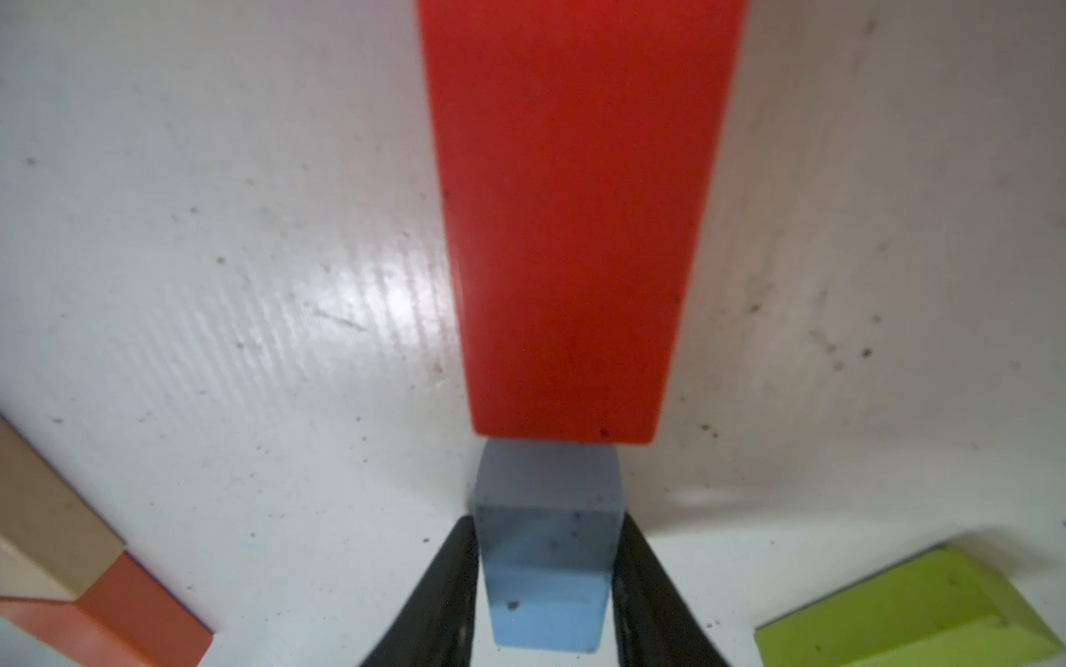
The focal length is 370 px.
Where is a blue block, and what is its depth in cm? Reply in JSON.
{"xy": [549, 506], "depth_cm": 7.5}
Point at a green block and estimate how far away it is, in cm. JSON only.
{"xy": [938, 612], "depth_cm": 8.9}
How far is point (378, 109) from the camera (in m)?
0.051
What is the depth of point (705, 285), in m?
0.065
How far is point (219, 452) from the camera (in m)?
0.087
